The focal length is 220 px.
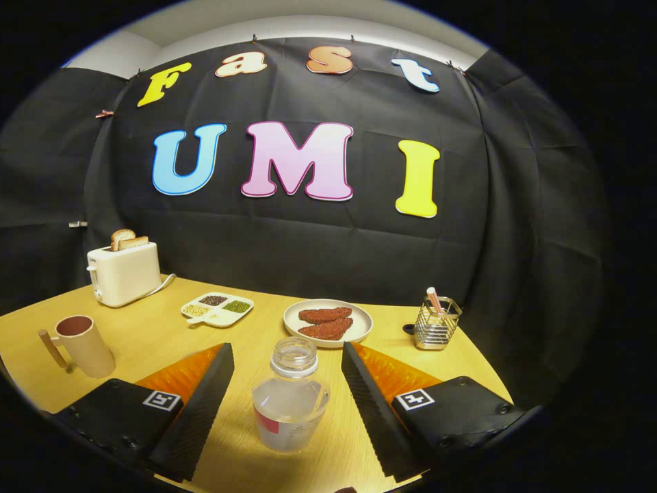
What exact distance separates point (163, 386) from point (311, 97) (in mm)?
880

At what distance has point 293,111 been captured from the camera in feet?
2.06

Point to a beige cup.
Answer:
[85, 344]

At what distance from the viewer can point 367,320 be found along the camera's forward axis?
0.49m

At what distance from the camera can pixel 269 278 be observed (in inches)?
27.84

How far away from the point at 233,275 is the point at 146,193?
55.1 cm

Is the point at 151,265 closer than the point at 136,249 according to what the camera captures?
No

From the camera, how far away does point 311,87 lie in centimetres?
61.6

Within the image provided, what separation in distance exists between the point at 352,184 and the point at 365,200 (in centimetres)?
6.9

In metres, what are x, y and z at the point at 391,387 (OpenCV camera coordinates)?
(0.034, 0.077, 0.085)

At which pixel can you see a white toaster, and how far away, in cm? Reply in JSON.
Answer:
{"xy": [124, 272], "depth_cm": 40.1}

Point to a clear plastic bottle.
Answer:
(290, 400)

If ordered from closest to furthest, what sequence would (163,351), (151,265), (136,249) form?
(163,351) < (136,249) < (151,265)

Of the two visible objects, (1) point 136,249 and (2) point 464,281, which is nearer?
(1) point 136,249

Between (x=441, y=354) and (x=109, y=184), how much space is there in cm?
151.3

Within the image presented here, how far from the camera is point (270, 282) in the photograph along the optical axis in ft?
2.33

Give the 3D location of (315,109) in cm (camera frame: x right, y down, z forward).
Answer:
(-2.2, -53.3, 62.9)

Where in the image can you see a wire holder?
(437,323)

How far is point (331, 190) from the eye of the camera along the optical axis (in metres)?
0.67

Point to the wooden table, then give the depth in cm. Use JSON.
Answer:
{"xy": [150, 335], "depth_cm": 30.5}

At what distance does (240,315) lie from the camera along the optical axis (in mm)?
457

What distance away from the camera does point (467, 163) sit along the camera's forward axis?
2.188 feet
